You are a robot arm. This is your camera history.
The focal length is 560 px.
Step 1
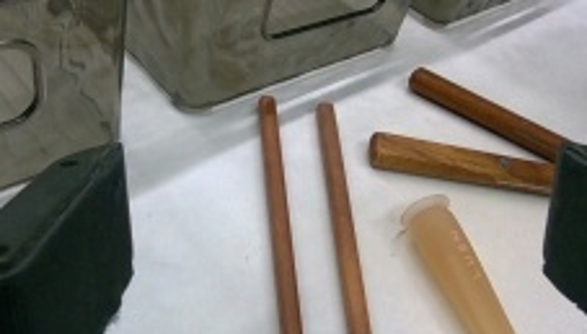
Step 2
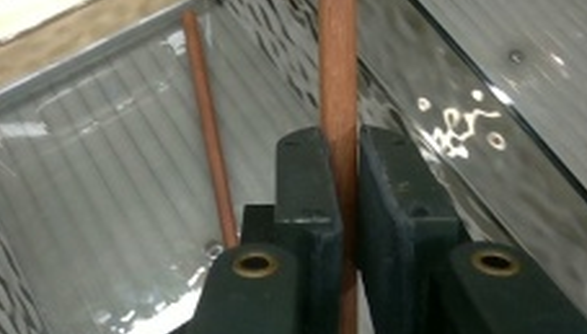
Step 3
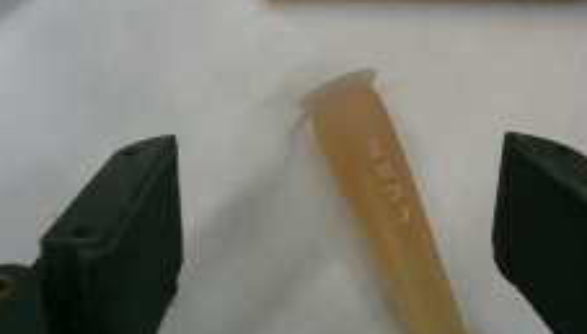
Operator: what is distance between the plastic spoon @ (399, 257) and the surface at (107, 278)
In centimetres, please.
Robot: 7.8
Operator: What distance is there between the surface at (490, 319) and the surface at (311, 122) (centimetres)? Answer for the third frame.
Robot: 6.6
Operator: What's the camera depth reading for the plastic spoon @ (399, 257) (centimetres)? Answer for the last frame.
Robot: 12.9
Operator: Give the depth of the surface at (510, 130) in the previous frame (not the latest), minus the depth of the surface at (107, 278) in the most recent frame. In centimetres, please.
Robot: 13.4
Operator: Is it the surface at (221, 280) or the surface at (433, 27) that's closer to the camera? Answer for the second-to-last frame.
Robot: surface at (221, 280)
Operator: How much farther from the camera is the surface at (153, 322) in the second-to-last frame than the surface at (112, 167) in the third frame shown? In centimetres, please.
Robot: 15.1
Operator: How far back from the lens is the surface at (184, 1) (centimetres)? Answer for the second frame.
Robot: 30.1
